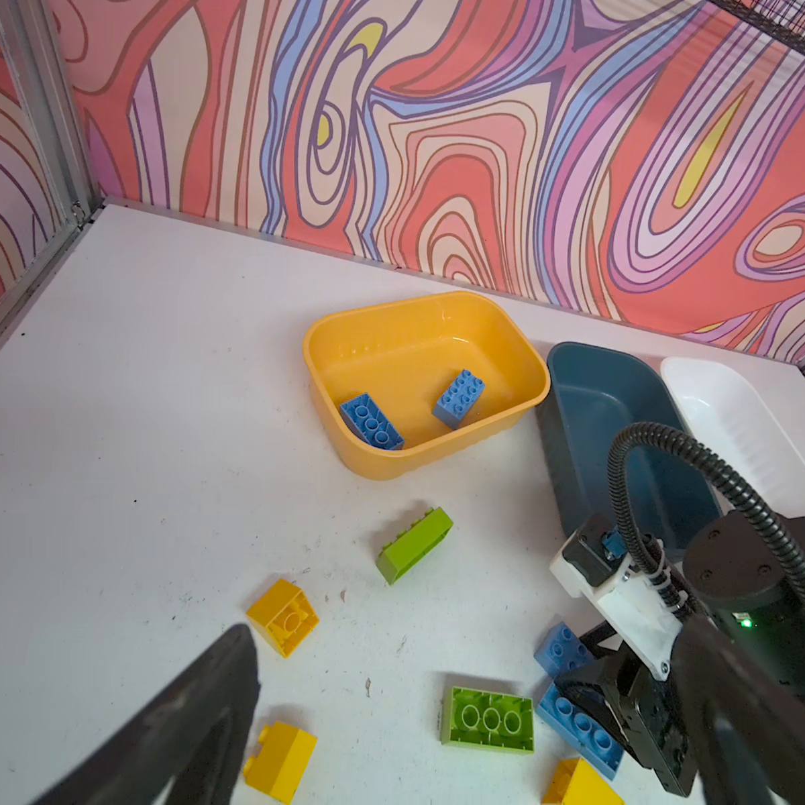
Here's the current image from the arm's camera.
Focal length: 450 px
Comparing the blue lego located at [460, 398] with the green brick located at [424, 534], the object closer to the gripper's fingertips is the green brick.
Horizontal move in the image needed to bring the blue lego located at [460, 398] to the yellow lego located at [286, 618]: left.
In this shot, the vertical image direction of the yellow lego located at [286, 618] with respect to the blue lego located at [460, 398] is down.
the yellow lego located at [286, 618] is the destination; in depth from the camera, the blue lego located at [460, 398] goes closer
